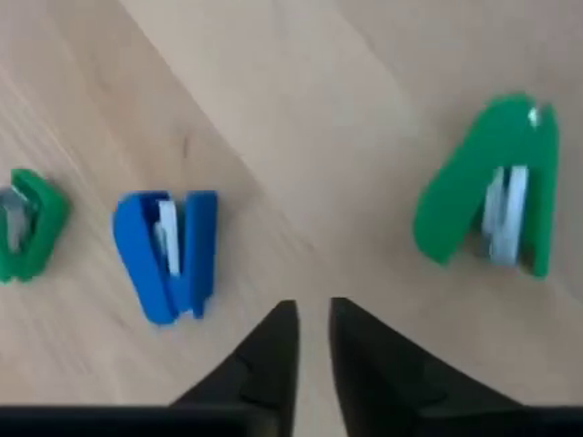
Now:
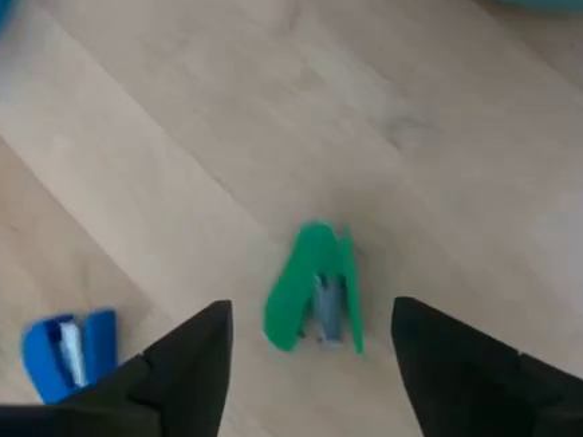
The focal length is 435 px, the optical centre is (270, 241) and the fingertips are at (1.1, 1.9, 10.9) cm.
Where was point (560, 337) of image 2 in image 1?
out of view
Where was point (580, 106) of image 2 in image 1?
out of view
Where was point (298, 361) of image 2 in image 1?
[450, 276]
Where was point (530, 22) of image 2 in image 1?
out of view
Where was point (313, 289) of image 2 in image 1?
[491, 187]
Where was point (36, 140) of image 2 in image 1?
out of view
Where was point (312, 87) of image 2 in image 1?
out of view
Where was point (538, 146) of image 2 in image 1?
out of view
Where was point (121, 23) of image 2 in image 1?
out of view
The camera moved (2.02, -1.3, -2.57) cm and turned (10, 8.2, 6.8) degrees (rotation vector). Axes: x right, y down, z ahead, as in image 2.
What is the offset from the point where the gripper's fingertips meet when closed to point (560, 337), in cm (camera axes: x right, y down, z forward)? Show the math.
In image 1: out of view, so can't triangulate
Depth ~ 12.5 cm
Right of the camera ~ 8.5 cm
Down from the camera ~ 2.8 cm
From the fingertips = (right, down, depth) - fingertips = (8.5, 2.8, 12.5) - (1.1, 1.9, 10.9) = (7.4, 0.9, 1.6) cm
Between the fingers? no
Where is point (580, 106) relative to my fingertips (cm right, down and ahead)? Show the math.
In image 1: out of view, so can't triangulate
Depth ~ 12.4 cm
Right of the camera ~ 9.0 cm
Down from the camera ~ -3.9 cm
From the fingertips = (right, down, depth) - fingertips = (9.0, -3.9, 12.4) - (1.1, 1.9, 10.9) = (7.9, -5.8, 1.5) cm
Between the fingers? no
